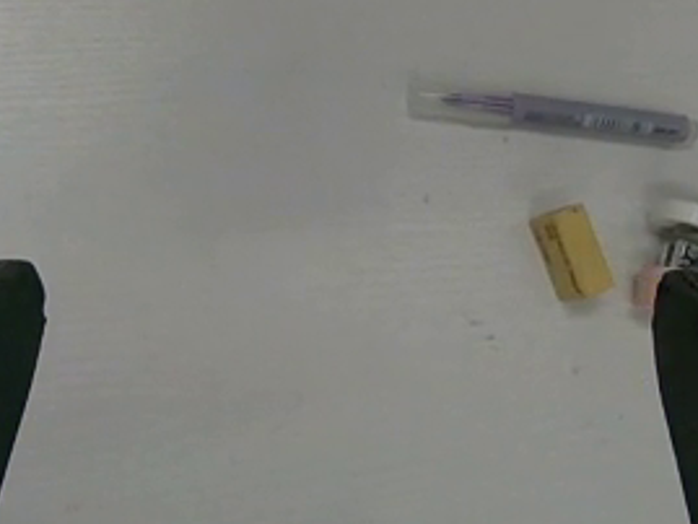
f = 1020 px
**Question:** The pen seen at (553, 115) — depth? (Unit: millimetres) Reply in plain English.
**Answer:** Roughly 372 mm from the viewpoint.

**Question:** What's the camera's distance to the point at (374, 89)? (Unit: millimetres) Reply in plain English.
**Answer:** Close to 360 mm.

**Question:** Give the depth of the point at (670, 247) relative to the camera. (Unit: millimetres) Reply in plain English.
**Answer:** Looks like 377 mm.

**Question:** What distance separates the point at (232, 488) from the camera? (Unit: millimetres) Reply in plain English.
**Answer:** Roughly 334 mm.

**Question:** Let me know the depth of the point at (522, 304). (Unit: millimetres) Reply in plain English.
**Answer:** Approximately 368 mm.

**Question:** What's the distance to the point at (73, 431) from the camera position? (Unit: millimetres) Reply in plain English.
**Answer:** Maybe 321 mm.

